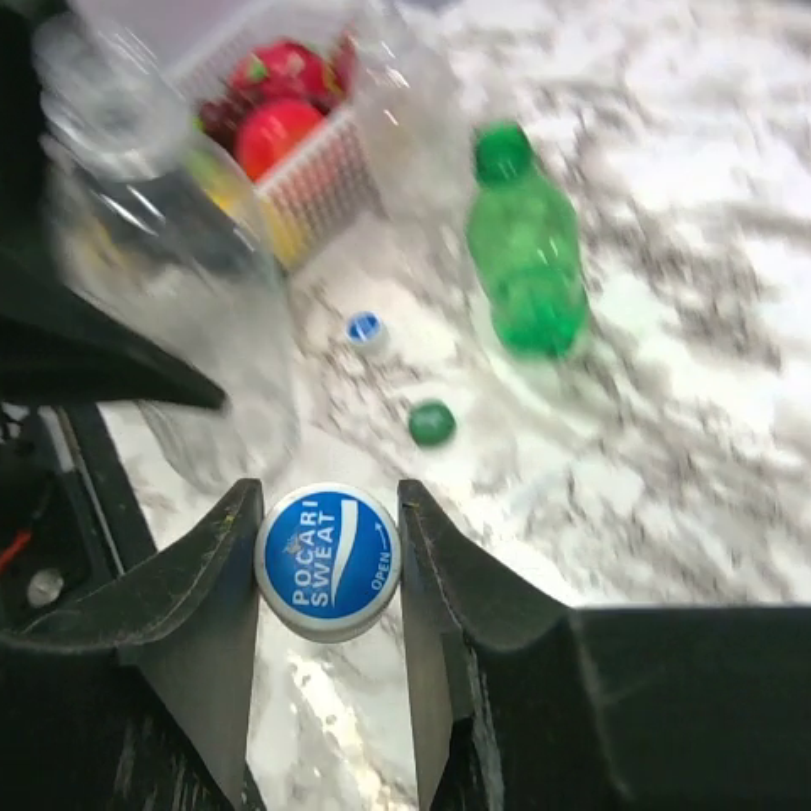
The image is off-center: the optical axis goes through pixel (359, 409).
Using the camera axes x right, y up, z backward, what are the x, y, z coordinates of the green bottle in centimetres?
(8.5, 9.9, -34.6)
